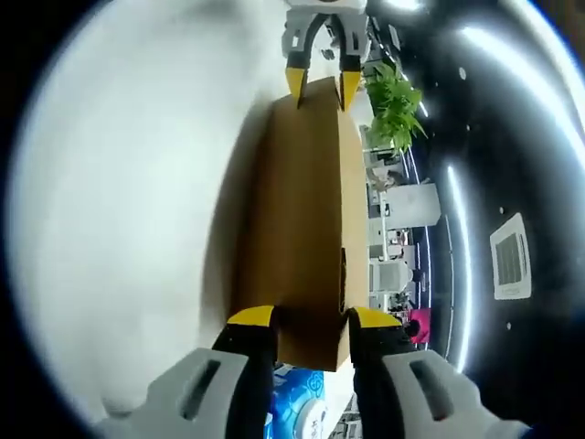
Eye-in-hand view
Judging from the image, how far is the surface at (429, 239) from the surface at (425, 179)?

149.4 centimetres

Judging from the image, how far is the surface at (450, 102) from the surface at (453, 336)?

479.8 centimetres

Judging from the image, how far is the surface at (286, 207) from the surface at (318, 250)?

4.0 centimetres

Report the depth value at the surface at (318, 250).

11.4 centimetres

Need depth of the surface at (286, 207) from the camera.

13.5 centimetres

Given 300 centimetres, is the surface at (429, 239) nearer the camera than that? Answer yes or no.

no

